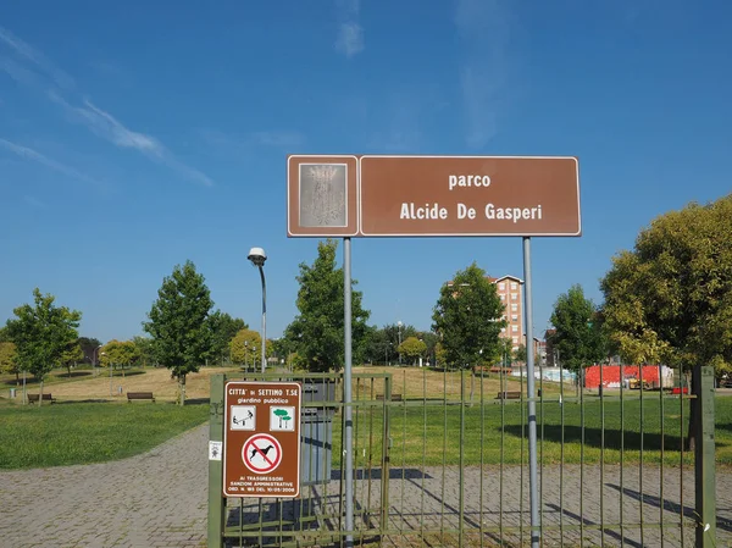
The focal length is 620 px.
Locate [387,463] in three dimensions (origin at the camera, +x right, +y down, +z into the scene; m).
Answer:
(0.24, 2.14, 7.06)

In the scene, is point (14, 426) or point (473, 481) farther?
point (14, 426)

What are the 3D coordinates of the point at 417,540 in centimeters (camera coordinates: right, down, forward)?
(57, 291, 684)

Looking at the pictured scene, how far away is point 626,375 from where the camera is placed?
41.7m

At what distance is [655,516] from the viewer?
27.5 feet

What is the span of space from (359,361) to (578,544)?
26988mm

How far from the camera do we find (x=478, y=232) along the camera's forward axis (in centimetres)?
578

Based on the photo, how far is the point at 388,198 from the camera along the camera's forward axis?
5.79m

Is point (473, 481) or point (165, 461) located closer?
point (473, 481)

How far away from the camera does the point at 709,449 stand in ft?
19.2

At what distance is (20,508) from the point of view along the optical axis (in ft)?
29.2

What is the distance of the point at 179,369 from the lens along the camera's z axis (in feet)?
124

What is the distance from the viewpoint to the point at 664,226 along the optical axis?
13320mm

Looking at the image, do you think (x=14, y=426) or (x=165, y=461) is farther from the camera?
(x=14, y=426)

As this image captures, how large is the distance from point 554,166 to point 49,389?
61860 mm

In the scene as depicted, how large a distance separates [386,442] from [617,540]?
2.84 m

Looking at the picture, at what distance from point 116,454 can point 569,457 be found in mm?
10690

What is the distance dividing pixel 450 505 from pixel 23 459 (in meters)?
10.3

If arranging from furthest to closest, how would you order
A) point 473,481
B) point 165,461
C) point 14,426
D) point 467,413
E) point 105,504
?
point 467,413 > point 14,426 > point 165,461 > point 473,481 > point 105,504

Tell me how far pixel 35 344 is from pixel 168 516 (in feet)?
114

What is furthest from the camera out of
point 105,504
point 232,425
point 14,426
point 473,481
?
point 14,426

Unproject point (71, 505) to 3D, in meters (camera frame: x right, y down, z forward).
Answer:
(-4.27, 3.36, 9.05)

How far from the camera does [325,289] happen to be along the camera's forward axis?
31.1 metres
